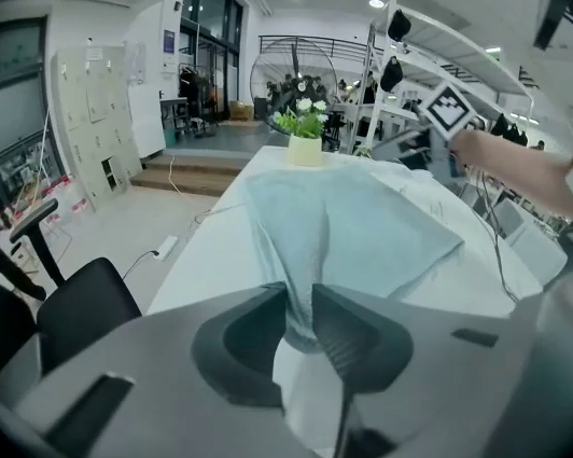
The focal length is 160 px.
Depth estimate for pixel (320, 82), please. Answer: It's 991 mm away.
i need the depth for the cloth @ (352, 221) Answer: The cloth @ (352, 221) sits about 254 mm away.
quick q: pixel (387, 287) under 80 mm from the cam? Answer yes or no. Answer: No.
In this picture, how far from the camera is pixel (177, 165)? Answer: Close to 1817 mm.
Could you tell me how far apart pixel (347, 319) and pixel (306, 252) really are? Answer: Looks like 129 mm.
Guess how far pixel (170, 186) is from the lens. Answer: Somewhere near 1668 mm.
What's the z-distance of pixel (347, 319) from the camera? Answer: Roughly 77 mm from the viewpoint.
What is the true 3D distance from the cloth @ (352, 221) to pixel (177, 165)? Answer: Straight line: 2337 mm.
